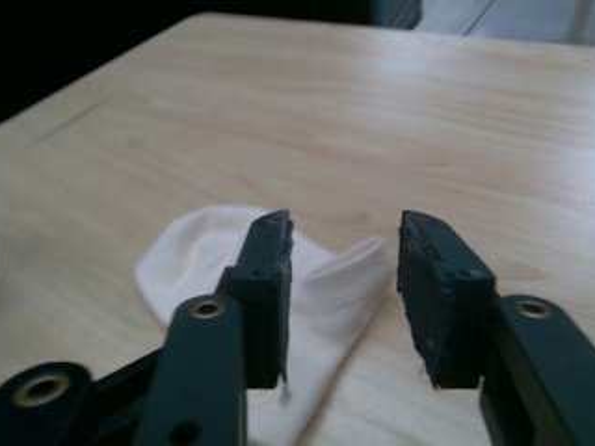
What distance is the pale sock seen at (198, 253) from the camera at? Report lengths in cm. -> 23.4 centimetres
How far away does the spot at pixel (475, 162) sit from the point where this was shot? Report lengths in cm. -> 24.4 centimetres
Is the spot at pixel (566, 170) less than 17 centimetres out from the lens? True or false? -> false
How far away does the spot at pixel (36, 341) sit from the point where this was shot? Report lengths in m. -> 0.211 metres
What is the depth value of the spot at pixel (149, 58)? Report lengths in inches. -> 17.9 inches
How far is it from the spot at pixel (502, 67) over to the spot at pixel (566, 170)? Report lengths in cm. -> 13.0 centimetres
